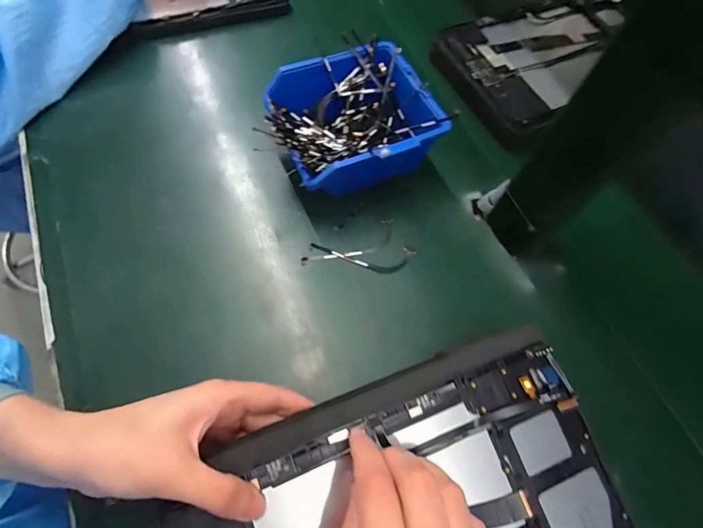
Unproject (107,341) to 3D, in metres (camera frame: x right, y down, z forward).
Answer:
(-0.176, 0.056, 0.286)

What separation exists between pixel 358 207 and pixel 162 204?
16.8 cm

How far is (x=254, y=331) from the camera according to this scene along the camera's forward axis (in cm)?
29.6

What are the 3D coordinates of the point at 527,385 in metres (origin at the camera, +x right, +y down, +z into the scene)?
(0.106, 0.073, 0.240)

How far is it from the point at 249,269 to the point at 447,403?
0.179 meters

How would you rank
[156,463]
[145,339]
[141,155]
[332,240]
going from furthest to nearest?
[141,155] → [332,240] → [145,339] → [156,463]

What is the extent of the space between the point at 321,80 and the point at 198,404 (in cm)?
27.7

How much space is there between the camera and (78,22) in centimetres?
37.1

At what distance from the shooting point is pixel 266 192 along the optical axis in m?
0.346

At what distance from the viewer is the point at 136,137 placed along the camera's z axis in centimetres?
37.7

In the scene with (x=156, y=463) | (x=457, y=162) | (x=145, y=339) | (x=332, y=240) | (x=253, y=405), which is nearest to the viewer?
(x=156, y=463)

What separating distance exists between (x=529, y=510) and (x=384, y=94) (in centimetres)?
32.7

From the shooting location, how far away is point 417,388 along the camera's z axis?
0.236m

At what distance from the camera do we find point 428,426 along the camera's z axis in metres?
0.230

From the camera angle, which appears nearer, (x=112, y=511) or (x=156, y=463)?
(x=156, y=463)

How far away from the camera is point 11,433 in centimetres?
19.3

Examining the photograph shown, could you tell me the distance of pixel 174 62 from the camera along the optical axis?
1.353ft

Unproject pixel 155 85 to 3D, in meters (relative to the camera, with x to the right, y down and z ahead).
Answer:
(-0.197, -0.179, 0.399)

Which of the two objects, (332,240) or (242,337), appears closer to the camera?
(242,337)

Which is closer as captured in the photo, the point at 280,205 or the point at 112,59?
the point at 280,205

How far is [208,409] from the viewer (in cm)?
21.1

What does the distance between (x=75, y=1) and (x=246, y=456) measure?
428 mm

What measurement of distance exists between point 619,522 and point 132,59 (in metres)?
0.553
